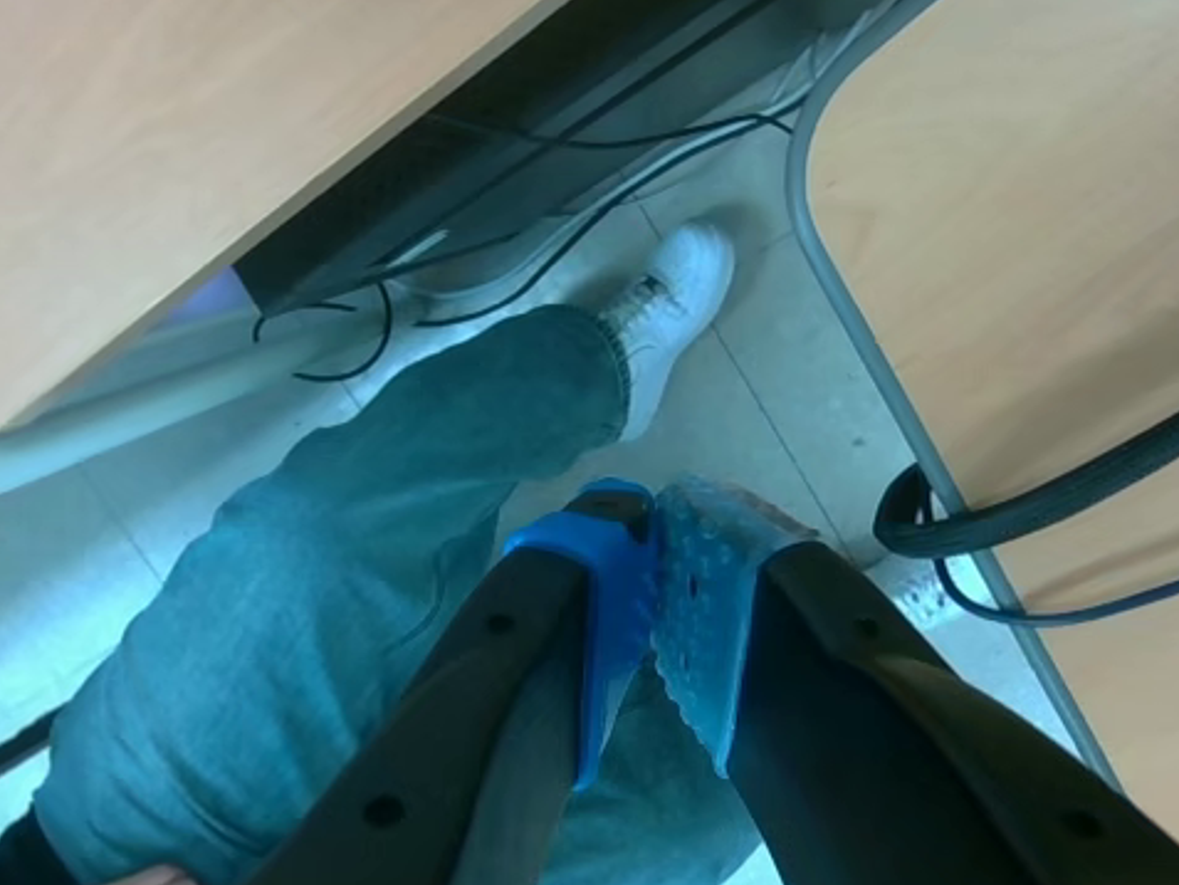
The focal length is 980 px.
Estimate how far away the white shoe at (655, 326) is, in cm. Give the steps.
Actual size ≈ 9.2 cm
Opposite edges: (618, 302), (687, 346)
Apparent size = √((687 - 618)² + (346 - 302)²) = 82 px
Depth = focal length · actual size / apparent size = 980 · 9.2 / 82 = 110.0 cm
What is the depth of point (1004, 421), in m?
0.374
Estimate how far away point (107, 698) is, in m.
0.762
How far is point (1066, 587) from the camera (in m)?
0.386
